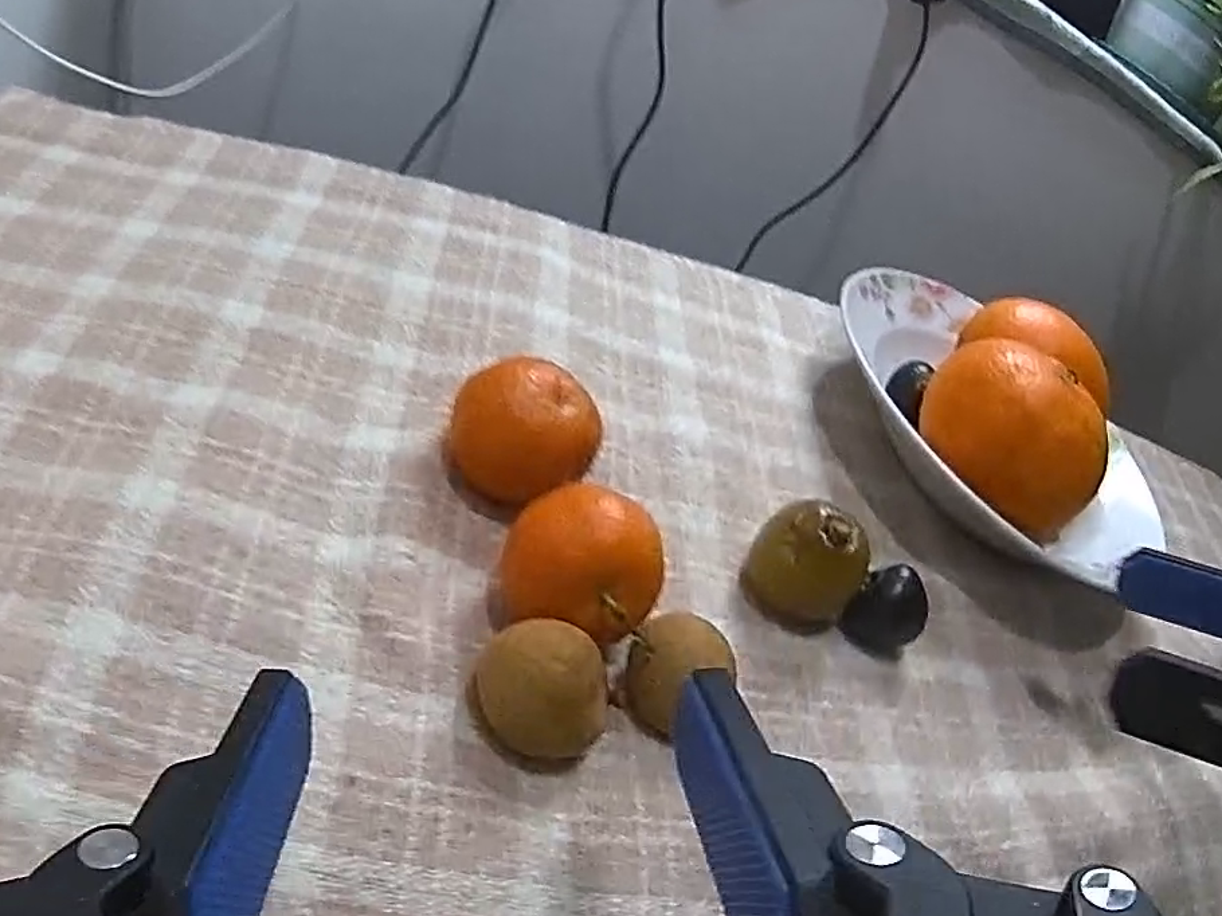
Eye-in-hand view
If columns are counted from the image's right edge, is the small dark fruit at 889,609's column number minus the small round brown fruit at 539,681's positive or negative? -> negative
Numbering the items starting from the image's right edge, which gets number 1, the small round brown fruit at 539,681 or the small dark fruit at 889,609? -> the small dark fruit
